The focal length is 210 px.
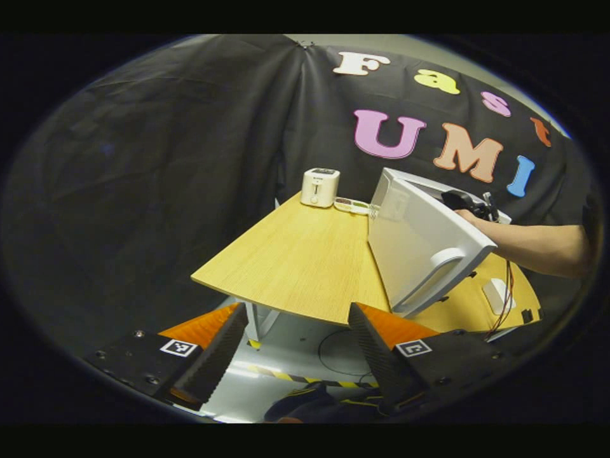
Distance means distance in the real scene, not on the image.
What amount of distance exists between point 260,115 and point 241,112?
13.2 centimetres

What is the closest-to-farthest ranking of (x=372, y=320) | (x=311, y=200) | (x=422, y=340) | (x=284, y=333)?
(x=422, y=340), (x=372, y=320), (x=311, y=200), (x=284, y=333)

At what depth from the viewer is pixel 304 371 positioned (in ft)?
2.65

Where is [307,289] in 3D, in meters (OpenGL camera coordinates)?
(0.006, -0.131, -0.369)

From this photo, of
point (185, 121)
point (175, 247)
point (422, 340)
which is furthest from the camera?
point (175, 247)

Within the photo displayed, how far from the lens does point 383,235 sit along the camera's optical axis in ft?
1.53

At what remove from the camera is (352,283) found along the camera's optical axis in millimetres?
404

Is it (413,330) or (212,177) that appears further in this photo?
(212,177)

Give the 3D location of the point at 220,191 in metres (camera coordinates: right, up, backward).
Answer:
(-0.301, 0.154, -0.668)

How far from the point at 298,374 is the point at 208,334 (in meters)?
1.05

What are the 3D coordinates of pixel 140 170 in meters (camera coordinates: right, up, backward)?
(-0.396, 0.163, -0.352)

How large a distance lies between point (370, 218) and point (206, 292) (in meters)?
0.79

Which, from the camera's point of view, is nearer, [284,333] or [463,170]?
[463,170]

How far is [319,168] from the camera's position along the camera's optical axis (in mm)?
909

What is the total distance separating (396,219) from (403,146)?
558 mm

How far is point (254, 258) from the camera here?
0.43 metres

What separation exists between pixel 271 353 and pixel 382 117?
1.40m

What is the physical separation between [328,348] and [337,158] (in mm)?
1132

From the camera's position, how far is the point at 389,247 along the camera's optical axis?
412 mm

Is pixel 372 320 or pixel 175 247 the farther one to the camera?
pixel 175 247

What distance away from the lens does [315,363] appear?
0.86 meters

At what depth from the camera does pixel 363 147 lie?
0.80 meters

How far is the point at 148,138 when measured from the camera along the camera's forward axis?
13.03 inches
